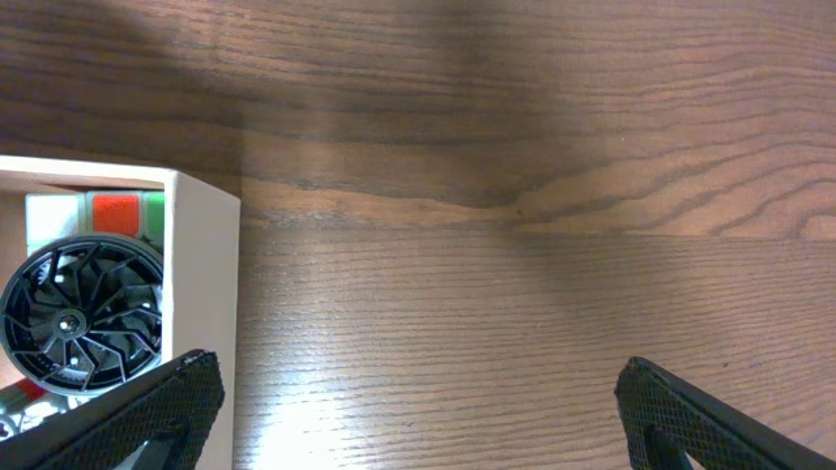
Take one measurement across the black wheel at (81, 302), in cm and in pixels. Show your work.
Real size: about 4.9 cm
Edge pixels: (81, 235), (81, 394)
Size in the image = 394 - 235 = 159 px
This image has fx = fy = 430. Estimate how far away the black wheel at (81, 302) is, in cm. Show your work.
Depth = focal length * real size / size in the image = 430 * 4.9 / 159 = 13.3 cm
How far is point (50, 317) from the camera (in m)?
0.130
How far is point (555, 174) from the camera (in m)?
0.258
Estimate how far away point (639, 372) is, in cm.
8.8
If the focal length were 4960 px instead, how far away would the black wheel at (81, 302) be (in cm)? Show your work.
Depth = focal length * real size / size in the image = 4960 * 4.9 / 159 = 152.9 cm
